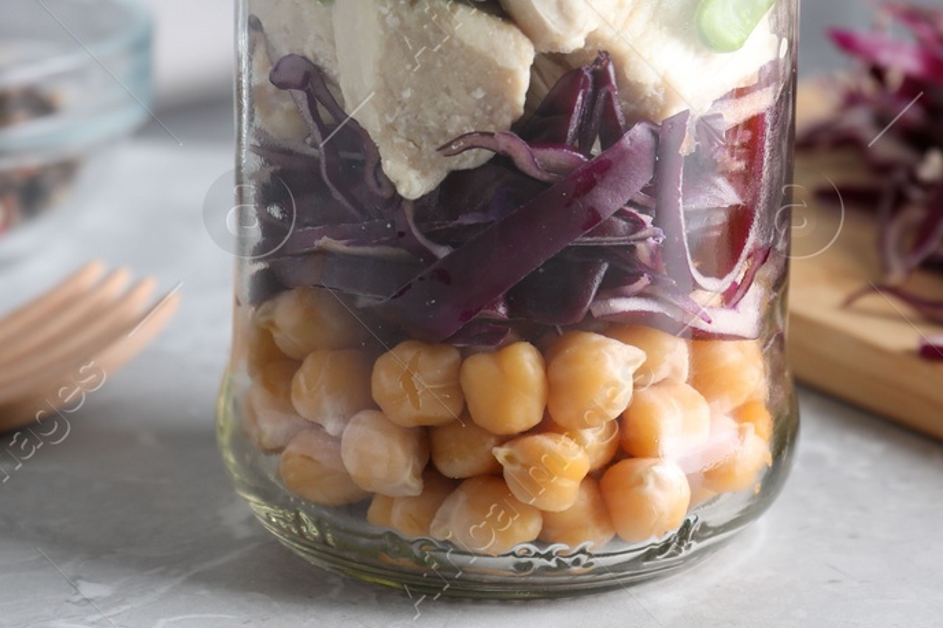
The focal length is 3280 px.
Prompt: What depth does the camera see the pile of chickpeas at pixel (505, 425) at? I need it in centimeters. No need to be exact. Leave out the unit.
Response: 43

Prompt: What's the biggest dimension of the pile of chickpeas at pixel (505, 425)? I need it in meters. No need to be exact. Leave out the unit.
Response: 0.07

